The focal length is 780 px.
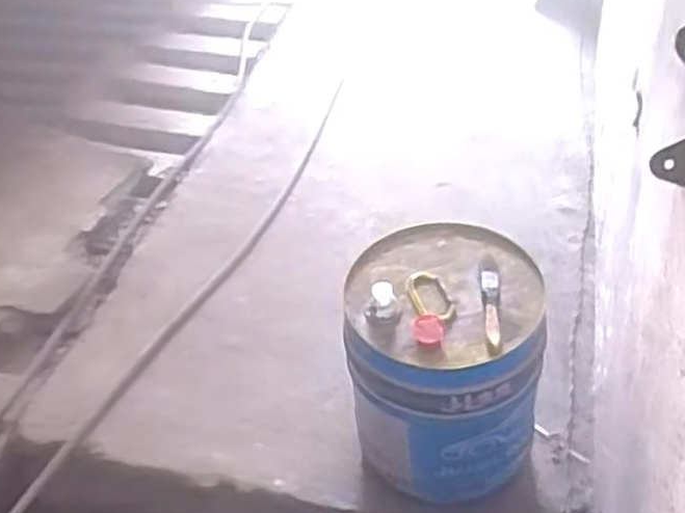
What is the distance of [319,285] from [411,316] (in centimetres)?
56.6

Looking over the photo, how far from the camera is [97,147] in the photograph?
1.868 m

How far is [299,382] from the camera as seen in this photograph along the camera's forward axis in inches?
53.03

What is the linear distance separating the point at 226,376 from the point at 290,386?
0.123m

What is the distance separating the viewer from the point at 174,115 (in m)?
2.000

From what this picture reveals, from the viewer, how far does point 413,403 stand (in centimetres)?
96.8

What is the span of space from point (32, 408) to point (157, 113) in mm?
876

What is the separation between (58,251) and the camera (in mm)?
1569

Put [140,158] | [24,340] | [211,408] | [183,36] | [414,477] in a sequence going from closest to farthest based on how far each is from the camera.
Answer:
1. [414,477]
2. [211,408]
3. [24,340]
4. [140,158]
5. [183,36]

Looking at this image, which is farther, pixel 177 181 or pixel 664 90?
pixel 177 181

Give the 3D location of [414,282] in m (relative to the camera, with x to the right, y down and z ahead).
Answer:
(0.094, 0.035, 1.014)

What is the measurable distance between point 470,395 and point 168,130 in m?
1.263

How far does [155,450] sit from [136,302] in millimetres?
381

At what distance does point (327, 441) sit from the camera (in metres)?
1.252

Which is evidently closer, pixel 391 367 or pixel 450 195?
pixel 391 367

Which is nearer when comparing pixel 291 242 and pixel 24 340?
pixel 24 340

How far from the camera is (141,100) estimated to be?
208.6 centimetres

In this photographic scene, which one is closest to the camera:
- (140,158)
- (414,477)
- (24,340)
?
(414,477)

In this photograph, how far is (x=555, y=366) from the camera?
1.347 metres

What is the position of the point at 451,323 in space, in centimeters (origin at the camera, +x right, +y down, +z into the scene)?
(13.7, 8.4, 96.7)

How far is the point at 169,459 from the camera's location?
4.030 feet

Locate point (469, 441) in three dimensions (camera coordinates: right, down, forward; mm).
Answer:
(167, 244, 1013)

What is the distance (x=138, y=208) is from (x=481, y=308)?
0.945 meters
